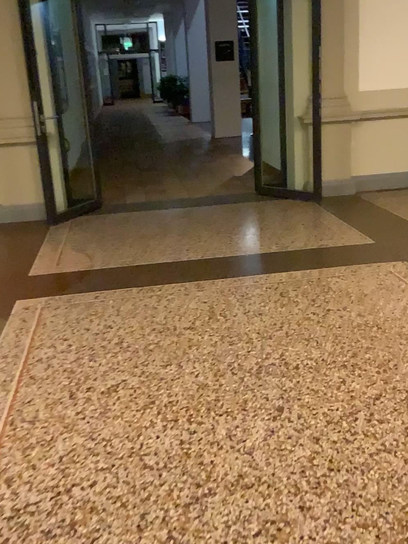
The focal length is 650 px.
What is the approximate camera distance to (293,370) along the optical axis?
3139 millimetres

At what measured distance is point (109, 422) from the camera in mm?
2791

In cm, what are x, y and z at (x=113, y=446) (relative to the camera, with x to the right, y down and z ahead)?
(-36, 69, 262)

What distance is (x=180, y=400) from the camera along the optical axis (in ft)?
9.61

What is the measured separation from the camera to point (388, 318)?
364 cm

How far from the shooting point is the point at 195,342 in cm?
352

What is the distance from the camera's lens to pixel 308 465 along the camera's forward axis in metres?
2.41

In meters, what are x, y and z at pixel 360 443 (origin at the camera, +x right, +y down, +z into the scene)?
(0.60, 0.66, 2.52)

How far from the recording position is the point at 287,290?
4.19 metres

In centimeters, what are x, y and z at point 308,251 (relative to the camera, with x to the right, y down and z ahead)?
(79, -16, 491)

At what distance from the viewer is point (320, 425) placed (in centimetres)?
266

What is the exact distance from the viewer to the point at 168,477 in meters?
2.41
